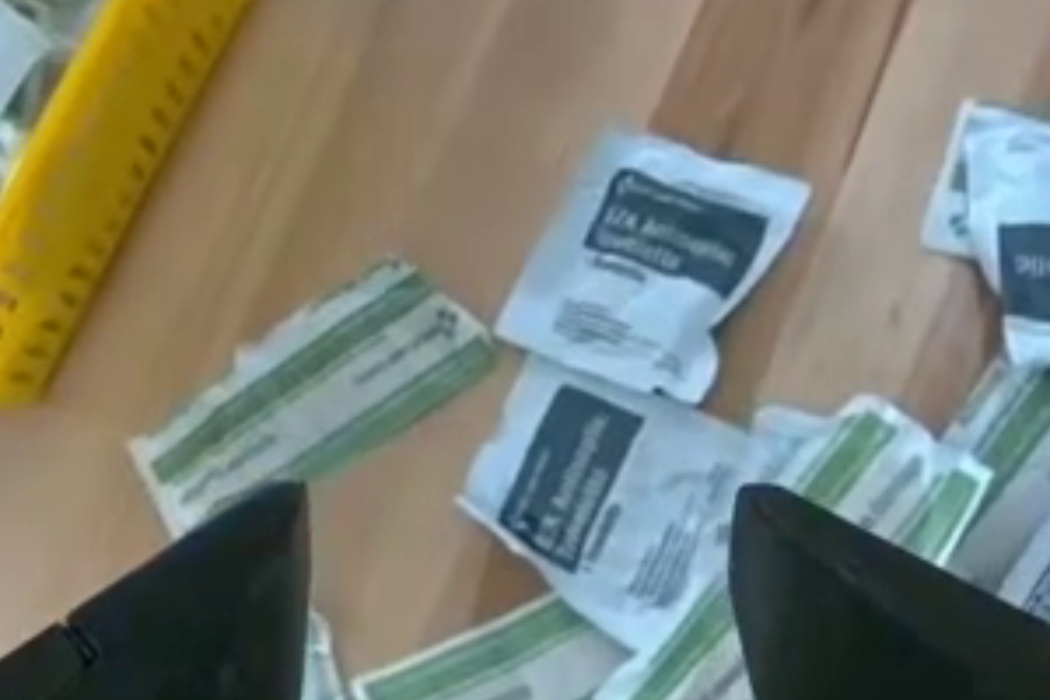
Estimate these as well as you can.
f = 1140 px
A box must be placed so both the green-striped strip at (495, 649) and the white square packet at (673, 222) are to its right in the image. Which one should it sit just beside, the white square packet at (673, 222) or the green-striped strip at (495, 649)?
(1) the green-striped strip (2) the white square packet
1
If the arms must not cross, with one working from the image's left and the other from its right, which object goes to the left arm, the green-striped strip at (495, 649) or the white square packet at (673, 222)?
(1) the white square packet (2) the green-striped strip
2
